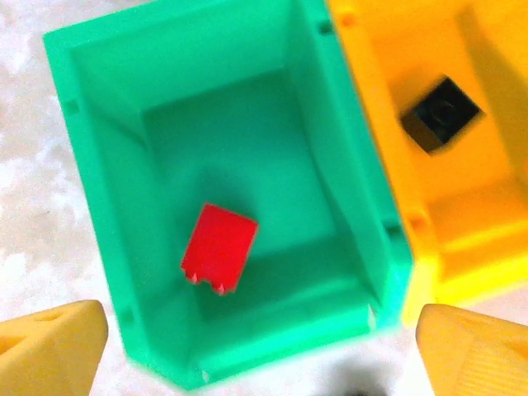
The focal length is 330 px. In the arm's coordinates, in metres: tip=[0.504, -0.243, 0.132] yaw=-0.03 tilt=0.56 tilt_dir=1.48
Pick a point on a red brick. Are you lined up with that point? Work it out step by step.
Red brick: at (219, 248)
Spot straight below the gripper: (254, 274)
Offset right in the picture ≈ -0.020 m
Offset up in the picture ≈ 0.016 m
Picture right, in the arm's axes = (cos(yaw), sin(yaw)) = (cos(-0.03), sin(-0.03)) = (1.000, -0.030)
Picture up, in the arm's axes = (-sin(yaw), cos(yaw)) = (0.030, 1.000)
Move = offset right × picture right + offset up × picture up = -0.020 × (1.000, -0.030) + 0.016 × (0.030, 1.000) = (-0.020, 0.017) m
Target = tip + move = (0.504, -0.243) + (-0.020, 0.017) = (0.484, -0.226) m
Distance to move = √((-0.020)² + 0.017²) = 0.026 m
Lined up (within 0.02 m)? 0.026 ≥ 0.02, so no
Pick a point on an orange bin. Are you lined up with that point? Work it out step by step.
Orange bin: at (388, 124)
Spot straight below the gripper: (254, 274)
Offset right in the picture ≈ 0.053 m
Offset up in the picture ≈ 0.070 m
Picture right, in the arm's axes = (cos(yaw), sin(yaw)) = (cos(-0.03), sin(-0.03)) = (1.000, -0.030)
Picture up, in the arm's axes = (-sin(yaw), cos(yaw)) = (0.030, 1.000)
Move = offset right × picture right + offset up × picture up = 0.053 × (1.000, -0.030) + 0.070 × (0.030, 1.000) = (0.055, 0.068) m
Target = tip + move = (0.504, -0.243) + (0.055, 0.068) = (0.559, -0.175) m
Distance to move = √(0.055² + 0.068²) = 0.087 m
Lined up (within 0.02 m)? 0.087 ≥ 0.02, so no
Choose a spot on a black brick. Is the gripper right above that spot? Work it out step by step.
Black brick: at (441, 114)
Spot straight below the gripper: (254, 274)
Offset right in the picture ≈ 0.107 m
Offset up in the picture ≈ 0.093 m
Picture right, in the arm's axes = (cos(yaw), sin(yaw)) = (cos(-0.03), sin(-0.03)) = (1.000, -0.030)
Picture up, in the arm's axes = (-sin(yaw), cos(yaw)) = (0.030, 1.000)
Move = offset right × picture right + offset up × picture up = 0.107 × (1.000, -0.030) + 0.093 × (0.030, 1.000) = (0.110, 0.090) m
Target = tip + move = (0.504, -0.243) + (0.110, 0.090) = (0.614, -0.153) m
Distance to move = √(0.110² + 0.090²) = 0.142 m
Lined up (within 0.02 m)? 0.142 ≥ 0.02, so no
